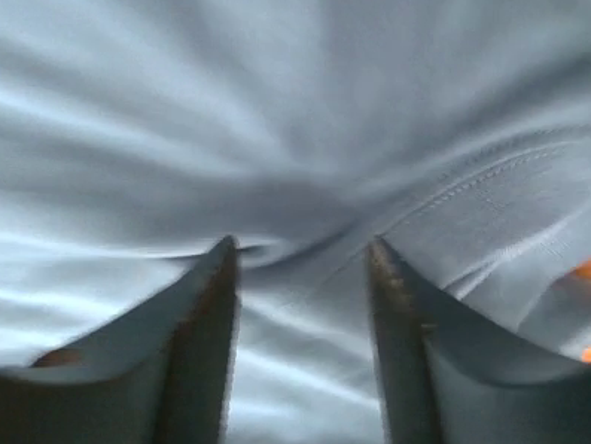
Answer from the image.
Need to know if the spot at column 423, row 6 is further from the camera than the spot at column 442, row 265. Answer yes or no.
no
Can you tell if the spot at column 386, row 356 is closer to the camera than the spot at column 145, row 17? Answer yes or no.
yes
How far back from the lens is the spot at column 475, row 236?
around 7.5 inches
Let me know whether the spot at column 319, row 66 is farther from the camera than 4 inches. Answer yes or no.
yes
